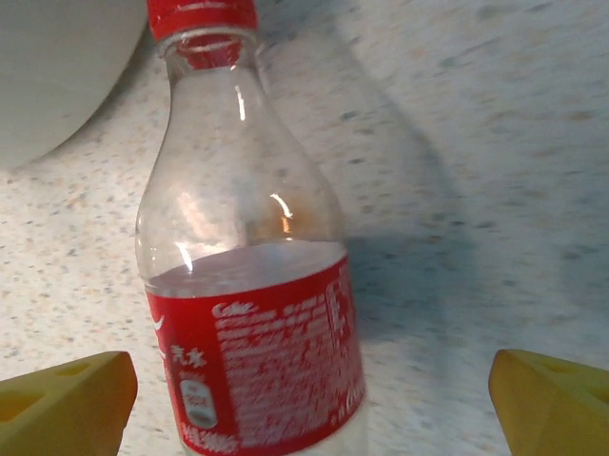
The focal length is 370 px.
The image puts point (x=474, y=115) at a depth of 121mm.
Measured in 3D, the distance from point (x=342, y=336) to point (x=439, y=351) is 58mm.
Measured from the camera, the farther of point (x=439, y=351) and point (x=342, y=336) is point (x=439, y=351).
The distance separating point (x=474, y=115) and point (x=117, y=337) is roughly 182mm.
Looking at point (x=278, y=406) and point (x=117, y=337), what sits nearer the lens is point (x=278, y=406).
